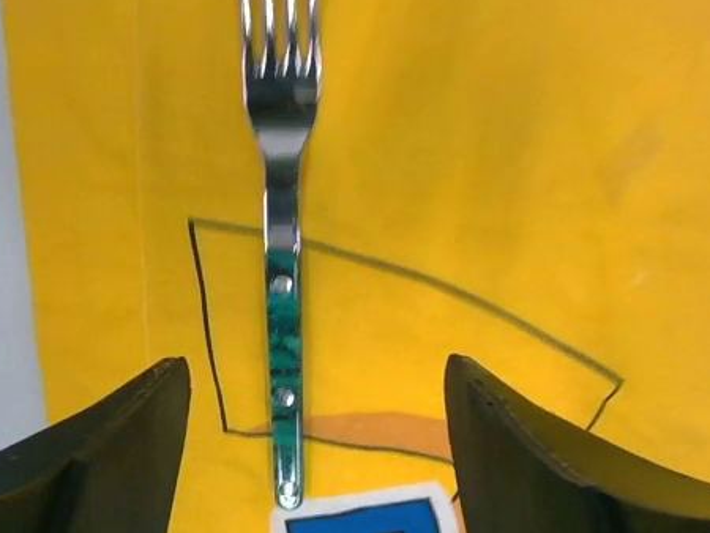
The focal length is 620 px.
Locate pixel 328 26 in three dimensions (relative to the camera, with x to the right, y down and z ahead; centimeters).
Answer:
(-0.8, -7.3, 18.9)

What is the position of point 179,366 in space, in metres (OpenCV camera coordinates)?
(-0.040, 0.022, 0.135)

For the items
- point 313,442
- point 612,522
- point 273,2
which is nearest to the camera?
point 612,522

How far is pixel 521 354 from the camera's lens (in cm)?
23.2

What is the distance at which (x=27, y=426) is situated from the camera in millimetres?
239

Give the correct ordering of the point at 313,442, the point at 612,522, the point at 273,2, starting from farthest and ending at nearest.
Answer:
the point at 313,442 → the point at 273,2 → the point at 612,522

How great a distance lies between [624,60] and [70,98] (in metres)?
0.174

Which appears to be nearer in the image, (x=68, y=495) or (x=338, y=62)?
(x=68, y=495)

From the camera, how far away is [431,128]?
0.201m

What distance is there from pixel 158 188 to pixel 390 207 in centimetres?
7.9

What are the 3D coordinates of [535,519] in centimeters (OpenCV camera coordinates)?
(2.5, 3.5, 8.6)

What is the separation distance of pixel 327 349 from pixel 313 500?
7.3 centimetres

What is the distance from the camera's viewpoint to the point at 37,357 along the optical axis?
0.227 metres

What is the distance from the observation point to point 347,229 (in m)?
0.212

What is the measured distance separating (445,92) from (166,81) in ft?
0.288

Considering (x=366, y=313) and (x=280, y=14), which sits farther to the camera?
(x=366, y=313)

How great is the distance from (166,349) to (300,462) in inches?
2.81

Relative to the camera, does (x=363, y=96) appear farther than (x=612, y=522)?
Yes

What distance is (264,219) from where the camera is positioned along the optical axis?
209 millimetres

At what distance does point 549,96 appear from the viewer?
0.653 feet

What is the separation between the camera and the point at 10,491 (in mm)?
68

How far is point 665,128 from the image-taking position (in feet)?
0.668

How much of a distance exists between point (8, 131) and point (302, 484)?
17.3 cm
